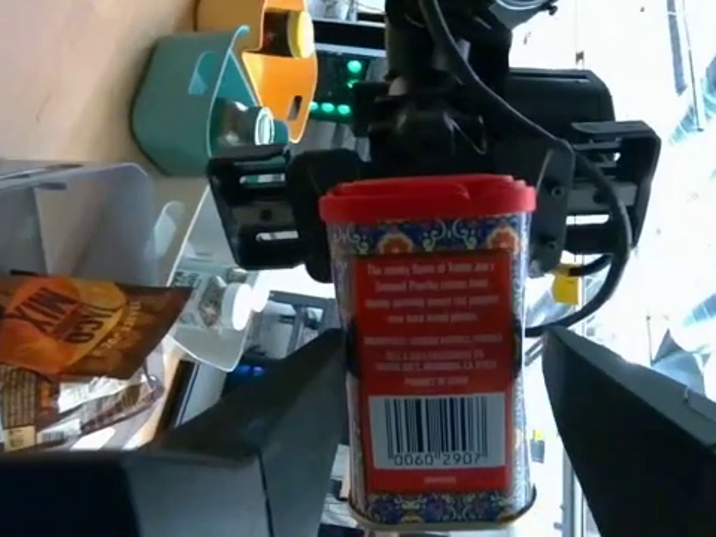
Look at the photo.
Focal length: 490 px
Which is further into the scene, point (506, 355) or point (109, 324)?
It's point (109, 324).
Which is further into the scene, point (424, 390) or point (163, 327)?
It's point (163, 327).
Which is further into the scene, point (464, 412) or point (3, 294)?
It's point (3, 294).
